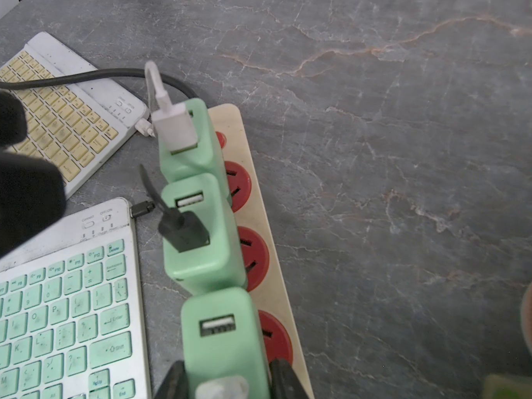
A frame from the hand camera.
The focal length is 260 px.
I need the approach-axis distance from the fingertips to the mint keyboard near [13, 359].
Approx. 5.8 centimeters.
On the wrist camera, does the arm need to shift up or down to be pointed dead at the green charger near [222, 335]?
Camera frame says up.
Lateral offset, tool tip to the mint keyboard?
Estimate: 14.9 centimeters left.
